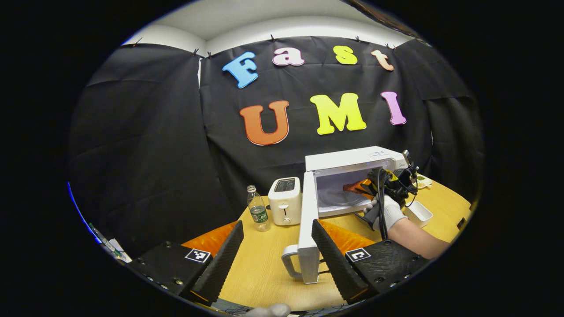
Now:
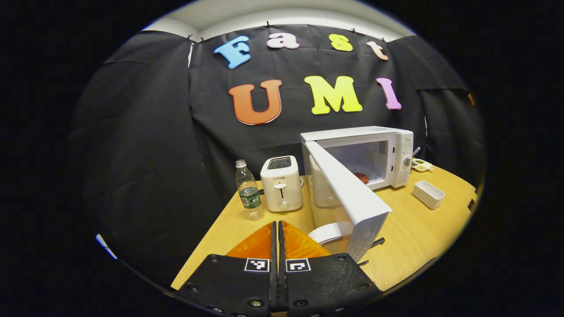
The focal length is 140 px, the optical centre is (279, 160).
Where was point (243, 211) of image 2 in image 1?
[252, 224]
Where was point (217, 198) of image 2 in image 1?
[230, 209]
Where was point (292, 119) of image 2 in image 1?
[299, 139]
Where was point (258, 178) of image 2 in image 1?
[266, 195]
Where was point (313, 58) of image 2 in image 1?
[318, 75]
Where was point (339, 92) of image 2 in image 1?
[344, 111]
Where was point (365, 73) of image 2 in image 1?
[370, 87]
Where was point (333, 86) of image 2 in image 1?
[338, 105]
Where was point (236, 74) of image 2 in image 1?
[245, 94]
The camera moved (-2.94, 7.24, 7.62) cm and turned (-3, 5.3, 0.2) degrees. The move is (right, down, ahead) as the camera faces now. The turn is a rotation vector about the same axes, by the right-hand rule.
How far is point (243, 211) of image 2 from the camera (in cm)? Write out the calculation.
Same point in image 1: (252, 224)
Lens distortion: too large to triangulate
Estimated depth ≈ 44.7 cm
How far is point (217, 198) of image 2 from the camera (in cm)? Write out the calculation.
Same point in image 1: (230, 209)
Lens distortion: too large to triangulate
Estimated depth ≈ 76.7 cm
